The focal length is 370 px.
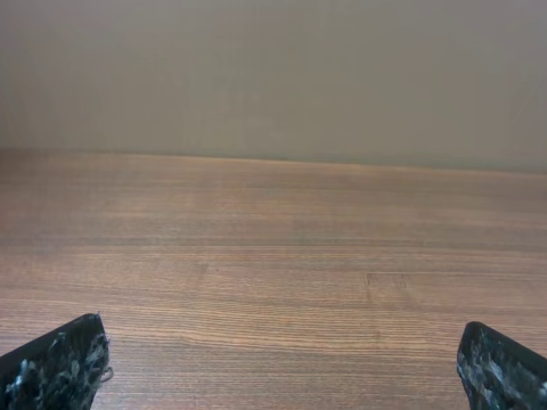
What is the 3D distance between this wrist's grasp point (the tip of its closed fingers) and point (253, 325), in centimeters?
23.3

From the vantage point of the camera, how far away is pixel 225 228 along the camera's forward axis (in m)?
0.45

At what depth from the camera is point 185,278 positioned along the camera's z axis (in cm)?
36.8

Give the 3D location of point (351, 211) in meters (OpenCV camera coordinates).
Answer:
(0.104, 0.008, 0.487)

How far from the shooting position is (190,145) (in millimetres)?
637

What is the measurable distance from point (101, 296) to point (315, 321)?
196mm

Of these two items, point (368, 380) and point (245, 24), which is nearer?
point (368, 380)

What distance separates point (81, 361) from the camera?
0.09 m

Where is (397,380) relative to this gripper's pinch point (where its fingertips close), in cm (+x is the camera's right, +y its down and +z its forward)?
(9.0, 9.8, 17.6)

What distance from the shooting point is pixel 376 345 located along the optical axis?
0.30 m

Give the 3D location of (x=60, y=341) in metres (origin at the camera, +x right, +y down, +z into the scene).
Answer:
(-0.044, 0.029, 0.079)

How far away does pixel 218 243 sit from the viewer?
0.42m

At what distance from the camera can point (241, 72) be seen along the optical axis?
574 mm

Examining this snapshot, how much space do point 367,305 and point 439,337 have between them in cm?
6.5

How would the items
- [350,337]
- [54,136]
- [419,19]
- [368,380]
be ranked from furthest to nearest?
[54,136], [419,19], [350,337], [368,380]

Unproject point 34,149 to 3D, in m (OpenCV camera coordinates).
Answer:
(-0.412, -0.095, 0.650)

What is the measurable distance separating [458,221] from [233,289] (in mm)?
308

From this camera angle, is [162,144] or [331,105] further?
[162,144]

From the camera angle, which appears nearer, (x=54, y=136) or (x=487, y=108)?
(x=487, y=108)

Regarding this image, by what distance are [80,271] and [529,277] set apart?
0.46 metres

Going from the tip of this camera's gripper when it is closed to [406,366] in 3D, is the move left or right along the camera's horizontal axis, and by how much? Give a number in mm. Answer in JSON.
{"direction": "right", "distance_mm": 101}

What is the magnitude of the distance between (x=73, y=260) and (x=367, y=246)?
1.037ft

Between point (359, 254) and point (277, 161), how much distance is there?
26.5cm

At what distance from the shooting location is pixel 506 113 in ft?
1.89

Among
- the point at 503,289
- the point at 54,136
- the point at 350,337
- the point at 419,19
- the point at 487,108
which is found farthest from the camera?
the point at 54,136

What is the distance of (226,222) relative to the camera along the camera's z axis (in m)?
0.46

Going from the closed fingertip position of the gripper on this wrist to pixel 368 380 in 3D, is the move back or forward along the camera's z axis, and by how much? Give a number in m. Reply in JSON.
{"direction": "forward", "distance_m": 0.176}
